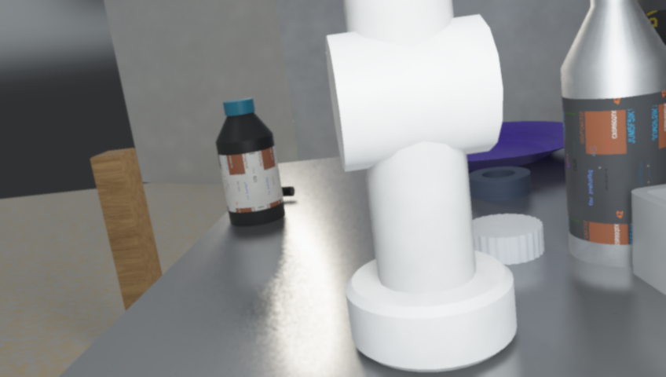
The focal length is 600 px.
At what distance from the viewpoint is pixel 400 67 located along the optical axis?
10.63 inches

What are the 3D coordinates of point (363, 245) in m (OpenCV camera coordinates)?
(0.025, 0.047, 0.491)

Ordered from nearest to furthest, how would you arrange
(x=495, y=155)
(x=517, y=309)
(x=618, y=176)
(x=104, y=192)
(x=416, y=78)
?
(x=416, y=78)
(x=517, y=309)
(x=618, y=176)
(x=495, y=155)
(x=104, y=192)

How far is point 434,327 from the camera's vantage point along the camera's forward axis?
285 millimetres

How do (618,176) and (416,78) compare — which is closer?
(416,78)

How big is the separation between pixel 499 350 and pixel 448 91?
132 millimetres

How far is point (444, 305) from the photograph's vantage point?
28.6cm

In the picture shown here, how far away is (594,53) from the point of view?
364 millimetres

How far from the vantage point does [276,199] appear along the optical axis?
59.8 centimetres

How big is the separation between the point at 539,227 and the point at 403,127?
0.624 ft

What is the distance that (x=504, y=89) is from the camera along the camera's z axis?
1.06 metres

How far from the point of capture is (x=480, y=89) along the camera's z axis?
27.1cm

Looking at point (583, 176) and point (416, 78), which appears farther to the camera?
point (583, 176)

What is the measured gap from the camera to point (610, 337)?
30.4cm

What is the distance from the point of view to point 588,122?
37.3 cm

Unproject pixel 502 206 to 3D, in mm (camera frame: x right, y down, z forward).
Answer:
(154, 16, 545)

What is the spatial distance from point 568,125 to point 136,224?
1749 mm

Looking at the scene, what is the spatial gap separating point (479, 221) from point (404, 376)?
0.18 metres

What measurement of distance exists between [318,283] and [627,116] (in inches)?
8.93

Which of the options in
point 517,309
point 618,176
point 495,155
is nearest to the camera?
point 517,309

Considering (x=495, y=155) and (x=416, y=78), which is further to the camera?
(x=495, y=155)

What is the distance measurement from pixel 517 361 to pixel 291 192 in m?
0.41

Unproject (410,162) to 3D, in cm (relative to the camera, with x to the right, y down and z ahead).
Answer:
(3.7, -1.2, 28.6)
